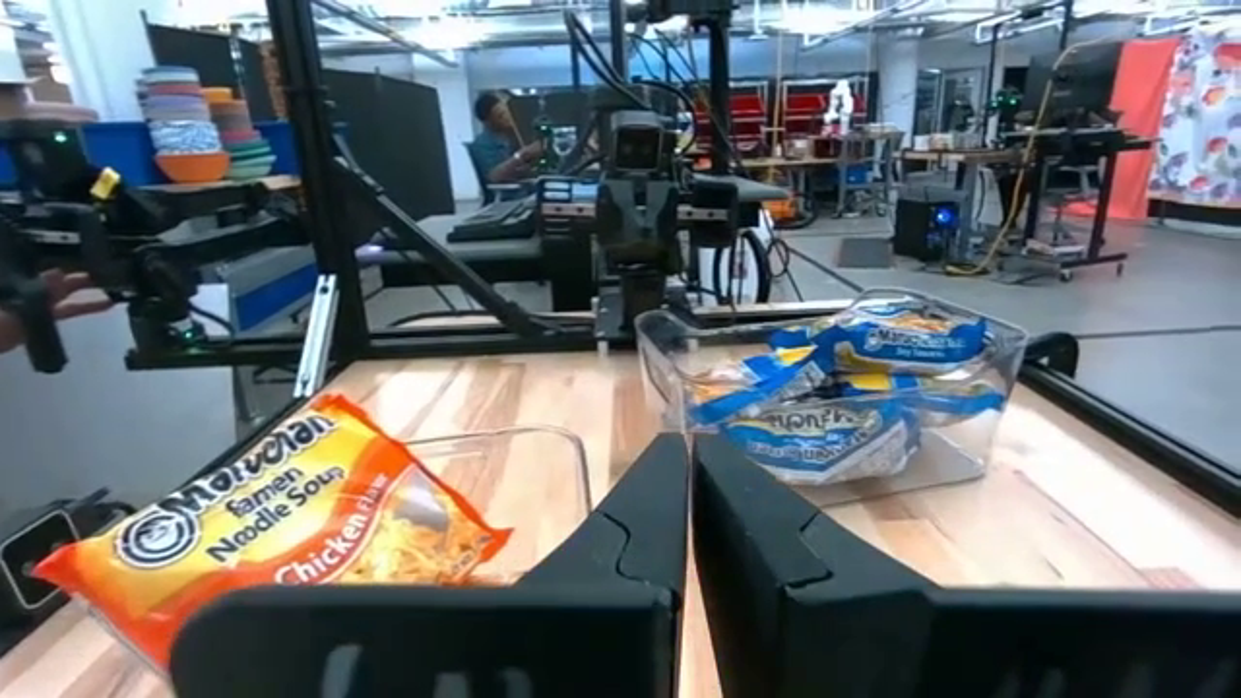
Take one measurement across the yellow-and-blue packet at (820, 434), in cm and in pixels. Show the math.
Actual size ≈ 5.8 cm
Opposite edges: (819, 401), (822, 483)
Size in pixels = √((822 − 819)² + (483 − 401)²) = 82 px
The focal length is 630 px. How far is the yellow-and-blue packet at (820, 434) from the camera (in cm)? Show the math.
Depth = focal length × actual size / size in pixels = 630 × 5.8 / 82 = 44.6 cm
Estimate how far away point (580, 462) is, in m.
0.510
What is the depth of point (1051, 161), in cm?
429.2
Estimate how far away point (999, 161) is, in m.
4.352
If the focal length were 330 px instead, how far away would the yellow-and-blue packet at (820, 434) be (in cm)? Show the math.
Depth = focal length × actual size / size in pixels = 330 × 5.8 / 82 = 23.3 cm
